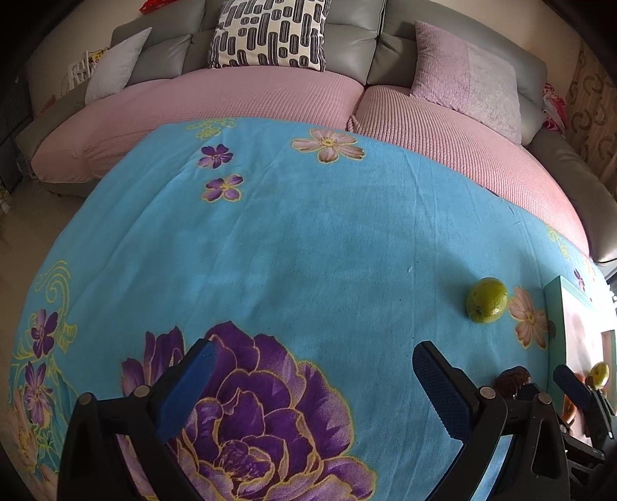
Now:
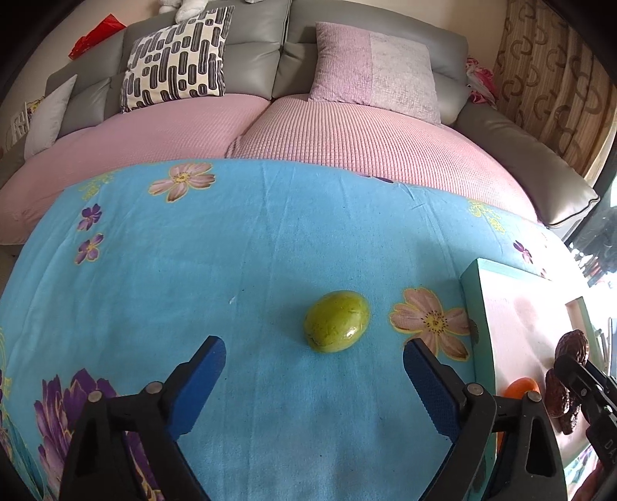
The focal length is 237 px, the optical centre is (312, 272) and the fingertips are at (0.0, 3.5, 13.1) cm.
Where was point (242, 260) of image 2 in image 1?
[413, 236]
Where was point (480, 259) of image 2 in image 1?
[561, 277]
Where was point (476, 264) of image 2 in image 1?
[559, 280]
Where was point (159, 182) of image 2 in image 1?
[301, 140]
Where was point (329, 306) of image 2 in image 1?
[492, 287]
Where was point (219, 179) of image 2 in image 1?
[369, 155]
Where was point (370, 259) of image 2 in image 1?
[494, 258]
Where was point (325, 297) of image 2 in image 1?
[485, 280]
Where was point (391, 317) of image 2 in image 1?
[508, 306]
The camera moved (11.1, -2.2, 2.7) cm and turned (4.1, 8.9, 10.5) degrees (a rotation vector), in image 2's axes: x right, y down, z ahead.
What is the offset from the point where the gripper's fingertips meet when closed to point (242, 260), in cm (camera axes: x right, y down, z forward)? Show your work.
Match in image 1: (413, 236)
Lens distortion: too large to triangulate
Estimated depth ≈ 18.9 cm
Right of the camera ≈ -5.8 cm
Down from the camera ≈ -0.9 cm
From the fingertips = (right, down, depth) - fingertips = (-5.8, -0.9, 18.9) - (0.0, 3.5, 13.1) = (-5.8, -4.4, 5.8) cm
Would the fingertips close on that exact spot? no
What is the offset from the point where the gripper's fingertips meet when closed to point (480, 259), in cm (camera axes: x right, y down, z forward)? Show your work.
Match in image 1: (561, 277)
Lens distortion: too large to triangulate
Estimated depth ≈ 18.3 cm
Right of the camera ≈ 15.8 cm
Down from the camera ≈ -1.2 cm
From the fingertips = (right, down, depth) - fingertips = (15.8, -1.2, 18.3) - (0.0, 3.5, 13.1) = (15.8, -4.7, 5.2) cm
Would the fingertips close on that exact spot? no
